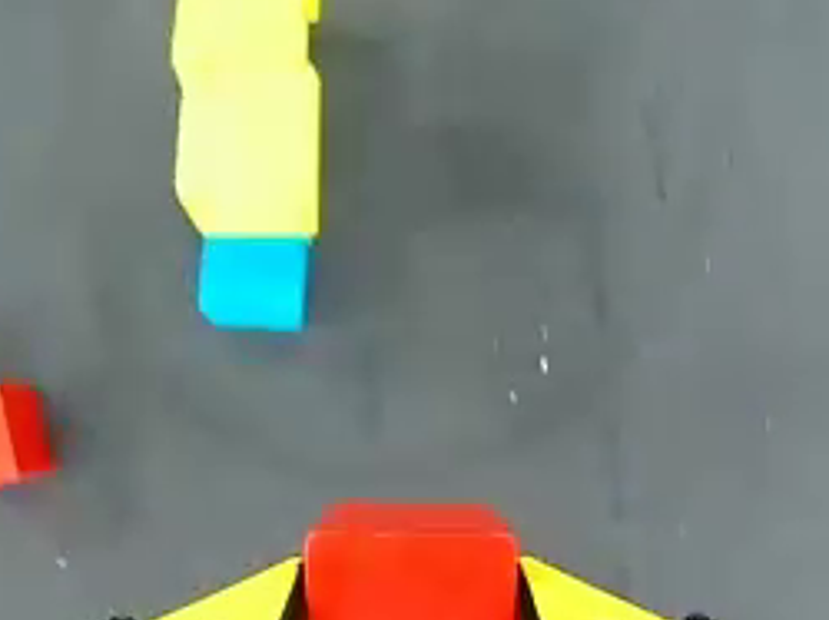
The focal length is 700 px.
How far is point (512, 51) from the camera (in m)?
0.251
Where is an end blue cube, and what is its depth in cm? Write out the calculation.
Pixel: (256, 280)
Edge pixels: (200, 285), (306, 285)
Size in pixels = 306 - 200 = 106 px
Physical size: about 3.1 cm
Depth = focal length * physical size / size in pixels = 700 * 3.1 / 106 = 20.5 cm
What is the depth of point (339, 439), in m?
0.221
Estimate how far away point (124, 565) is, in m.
0.203
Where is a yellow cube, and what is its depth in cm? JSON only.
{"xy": [250, 130], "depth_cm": 14.3}
